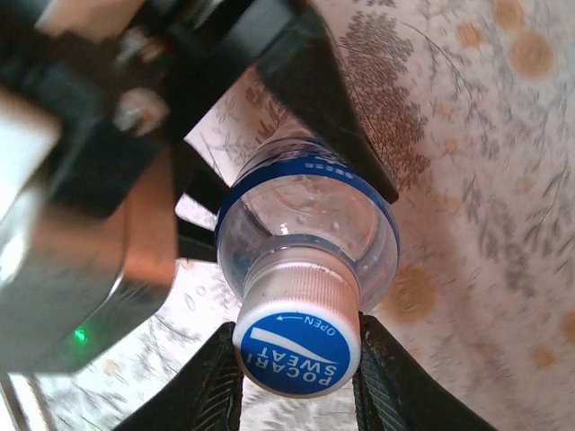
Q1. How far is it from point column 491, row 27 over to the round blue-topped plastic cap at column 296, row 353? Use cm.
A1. Going straight from point column 491, row 27 to the round blue-topped plastic cap at column 296, row 353 covers 31.8 centimeters.

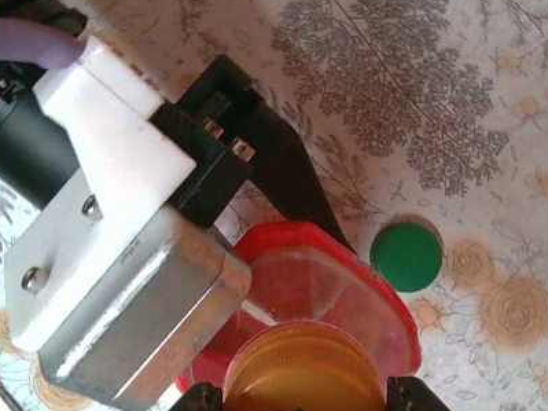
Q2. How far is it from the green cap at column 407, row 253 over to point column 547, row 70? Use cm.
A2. Going straight from the green cap at column 407, row 253 to point column 547, row 70 covers 13.6 centimeters.

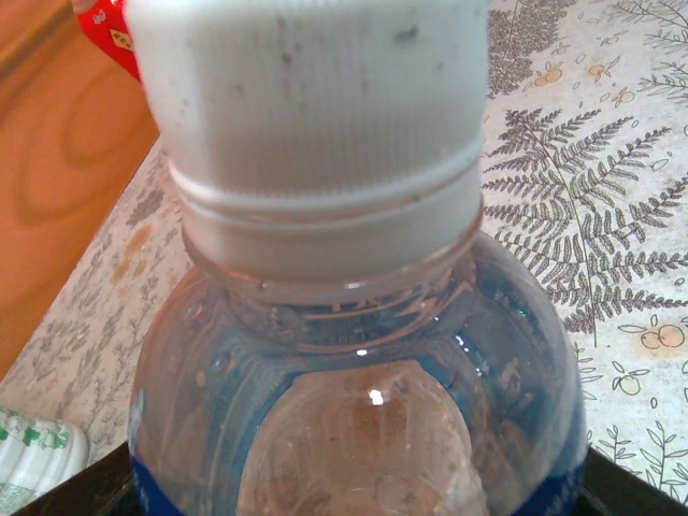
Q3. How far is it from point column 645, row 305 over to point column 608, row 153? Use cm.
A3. Going straight from point column 645, row 305 to point column 608, row 153 covers 8.7 centimeters.

